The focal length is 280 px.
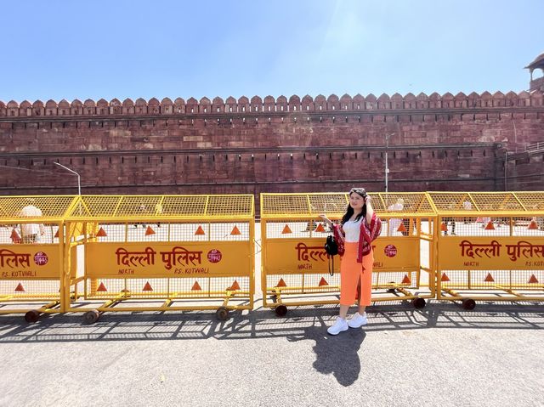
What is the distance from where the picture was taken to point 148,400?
7.65 feet

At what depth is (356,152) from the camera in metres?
21.8

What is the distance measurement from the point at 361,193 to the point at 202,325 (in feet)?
9.11

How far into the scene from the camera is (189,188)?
21.7 m

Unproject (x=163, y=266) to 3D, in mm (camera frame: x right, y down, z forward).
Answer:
(-1631, 947, 4156)

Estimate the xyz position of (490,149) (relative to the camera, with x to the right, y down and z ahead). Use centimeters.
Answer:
(1705, -417, 2152)

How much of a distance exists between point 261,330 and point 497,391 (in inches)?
96.2

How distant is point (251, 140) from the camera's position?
854 inches

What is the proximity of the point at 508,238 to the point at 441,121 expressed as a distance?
68.6ft

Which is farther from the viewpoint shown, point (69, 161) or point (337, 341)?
point (69, 161)

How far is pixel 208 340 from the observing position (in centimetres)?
338

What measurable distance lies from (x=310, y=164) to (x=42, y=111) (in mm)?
21200

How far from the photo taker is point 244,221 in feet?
13.4

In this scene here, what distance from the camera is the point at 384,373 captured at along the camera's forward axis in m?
2.65

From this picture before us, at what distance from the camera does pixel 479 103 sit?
71.7 ft

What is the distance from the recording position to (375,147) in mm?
21734

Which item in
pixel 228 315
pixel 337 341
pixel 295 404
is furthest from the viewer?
pixel 228 315

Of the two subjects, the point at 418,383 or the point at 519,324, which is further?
the point at 519,324

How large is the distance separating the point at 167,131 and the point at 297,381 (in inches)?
871

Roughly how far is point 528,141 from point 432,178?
7991 millimetres

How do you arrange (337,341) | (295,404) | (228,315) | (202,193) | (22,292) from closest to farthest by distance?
(295,404), (337,341), (228,315), (22,292), (202,193)

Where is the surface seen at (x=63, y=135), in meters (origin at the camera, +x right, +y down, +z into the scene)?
(-16.09, -5.24, 21.30)
